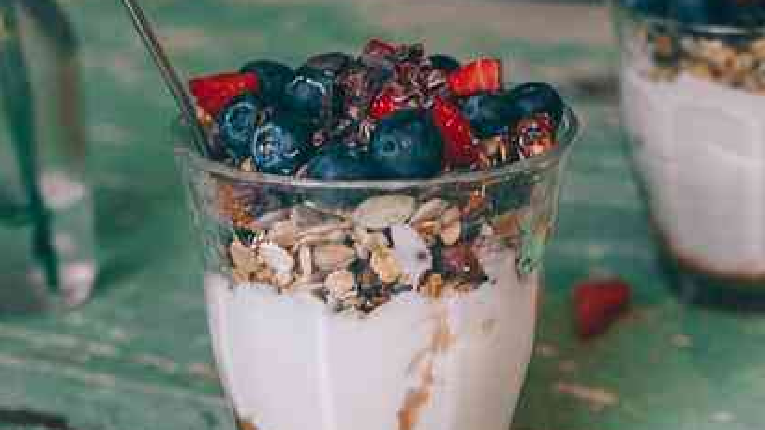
Sanity check: how long is the glass rim at pixel 382,182 really? Roughly is fine.
Approximately 9 cm.

Can you measure the granola cluster at pixel 375,247 to the white yogurt layer at pixel 376,375? Roughly is fine.
Approximately 3 cm.

Estimate the distance between the camera and the white yogurt layer at pixel 376,375. Roughly is fine.
Approximately 59 cm.

how long is the granola cluster at pixel 375,247
Roughly is fine.
Approximately 7 cm.

